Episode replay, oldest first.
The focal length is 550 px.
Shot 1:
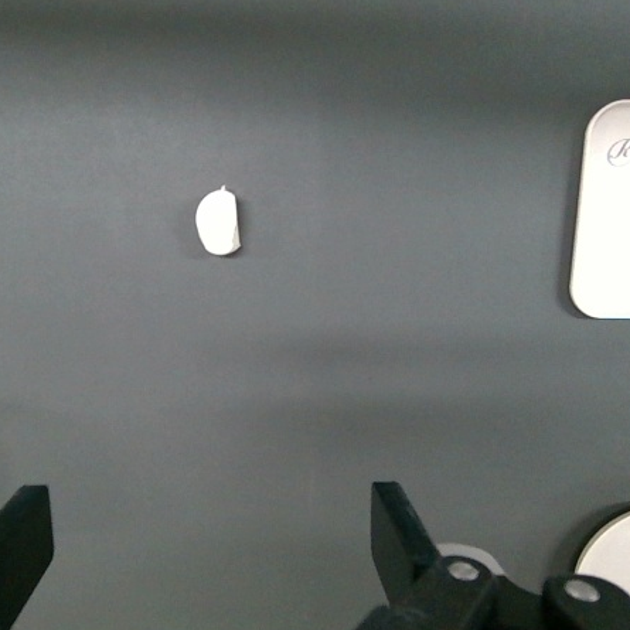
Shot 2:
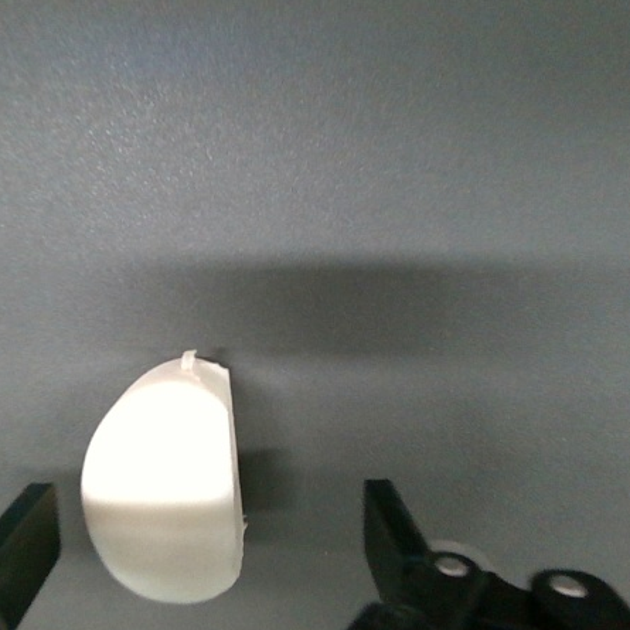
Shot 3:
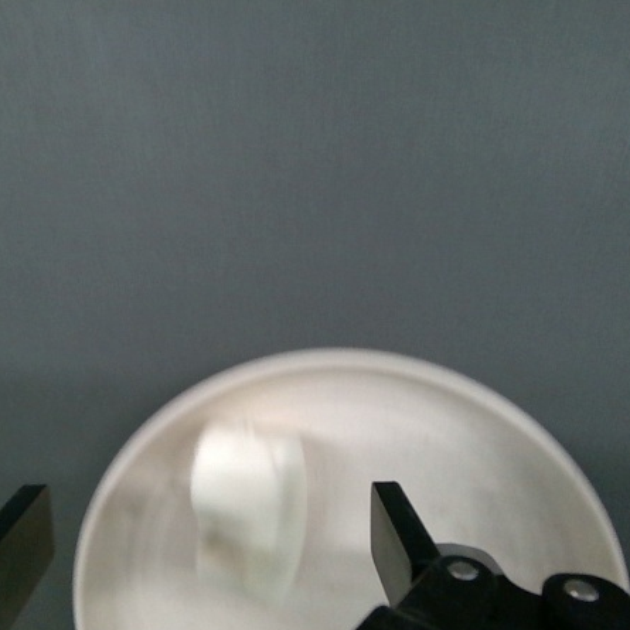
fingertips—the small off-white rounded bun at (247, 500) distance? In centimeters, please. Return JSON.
{"value_cm": 4.6}
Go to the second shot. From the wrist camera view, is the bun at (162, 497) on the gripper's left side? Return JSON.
{"value": true}
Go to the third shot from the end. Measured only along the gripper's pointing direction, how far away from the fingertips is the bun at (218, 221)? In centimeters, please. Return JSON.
{"value_cm": 39.3}
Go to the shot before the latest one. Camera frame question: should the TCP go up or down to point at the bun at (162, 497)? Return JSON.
{"value": "up"}
